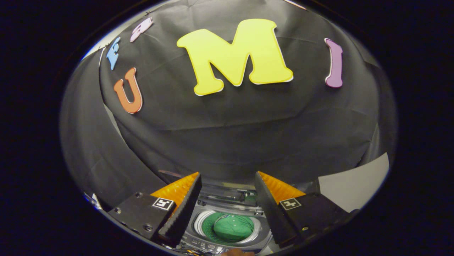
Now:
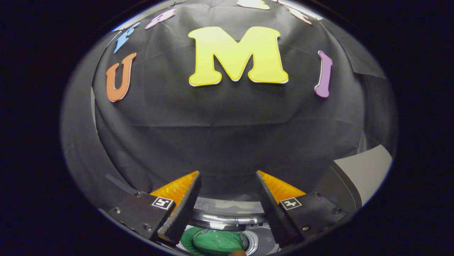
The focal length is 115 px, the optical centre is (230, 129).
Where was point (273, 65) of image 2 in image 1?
[274, 63]
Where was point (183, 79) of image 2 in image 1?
[189, 88]
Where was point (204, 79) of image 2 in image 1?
[208, 88]
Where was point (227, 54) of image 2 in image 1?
[223, 59]
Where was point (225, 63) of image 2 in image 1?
[223, 70]
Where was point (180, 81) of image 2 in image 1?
[187, 91]
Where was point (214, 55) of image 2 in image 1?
[210, 63]
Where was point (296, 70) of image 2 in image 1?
[302, 64]
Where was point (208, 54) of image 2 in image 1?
[204, 62]
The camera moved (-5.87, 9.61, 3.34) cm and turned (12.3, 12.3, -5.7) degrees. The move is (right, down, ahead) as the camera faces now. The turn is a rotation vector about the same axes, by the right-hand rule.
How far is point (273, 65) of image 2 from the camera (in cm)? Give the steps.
In image 1: (274, 63)
Lens distortion: too large to triangulate
Depth by eye ≈ 33.0 cm
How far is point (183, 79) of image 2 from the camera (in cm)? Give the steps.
In image 1: (189, 88)
Lens distortion: too large to triangulate
Depth by eye ≈ 36.0 cm
